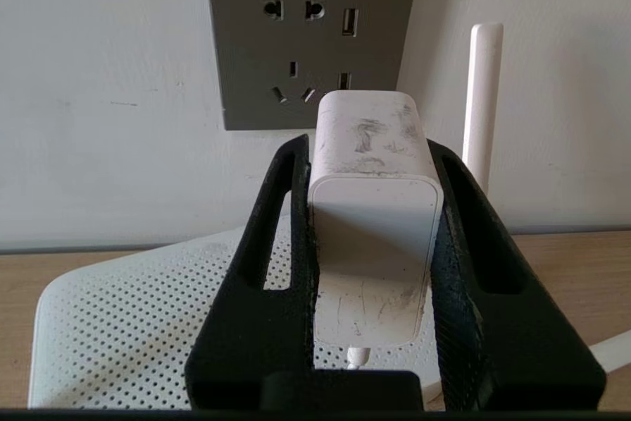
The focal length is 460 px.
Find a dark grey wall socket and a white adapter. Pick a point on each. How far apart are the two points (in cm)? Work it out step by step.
Dark grey wall socket: pixel (310, 36), depth ≈ 20.9 cm
White adapter: pixel (375, 209), depth ≈ 9.7 cm
Gap across the image ≈ 7.2 cm
Depth gap = 20.9 - 9.7 = 11.2 cm
Distance = sqrt(gap across the image^2 + depth gap^2) = sqrt(7.2^2 + 11.2^2) = 13.3 cm
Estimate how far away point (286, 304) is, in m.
0.077
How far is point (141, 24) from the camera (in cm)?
20.8
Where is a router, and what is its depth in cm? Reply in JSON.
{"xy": [122, 329], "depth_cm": 24.8}
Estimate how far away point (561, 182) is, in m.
0.306
